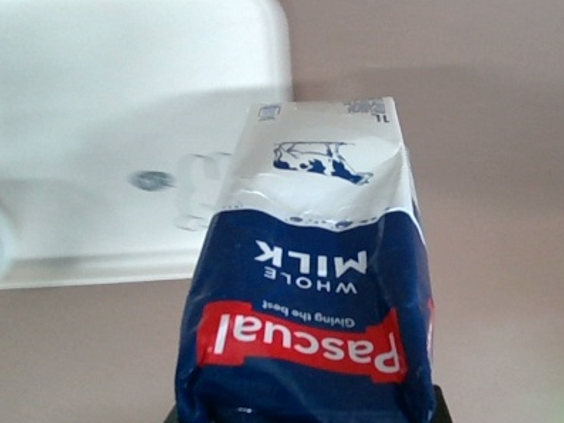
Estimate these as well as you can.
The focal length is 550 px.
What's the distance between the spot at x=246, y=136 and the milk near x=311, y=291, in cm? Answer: 8.5 cm
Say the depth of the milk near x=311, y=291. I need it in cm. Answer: 12.9 cm
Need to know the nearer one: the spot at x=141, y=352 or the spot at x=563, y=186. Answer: the spot at x=563, y=186
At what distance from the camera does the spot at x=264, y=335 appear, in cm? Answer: 11.9 cm
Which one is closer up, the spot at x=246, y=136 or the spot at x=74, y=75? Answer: the spot at x=246, y=136
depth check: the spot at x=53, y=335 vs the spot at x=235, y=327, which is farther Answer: the spot at x=53, y=335
